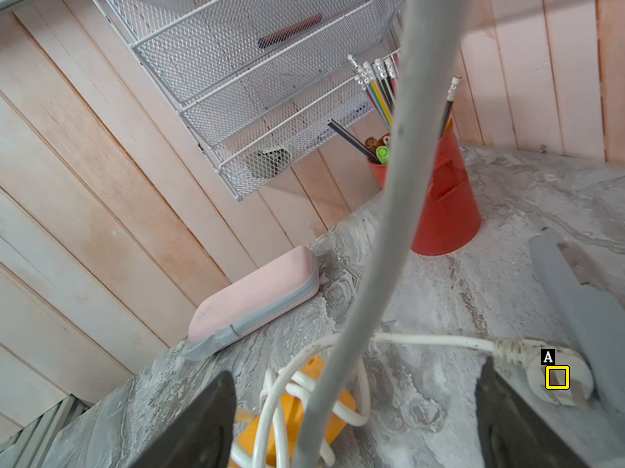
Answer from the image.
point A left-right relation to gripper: right
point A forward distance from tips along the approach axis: 6.8cm
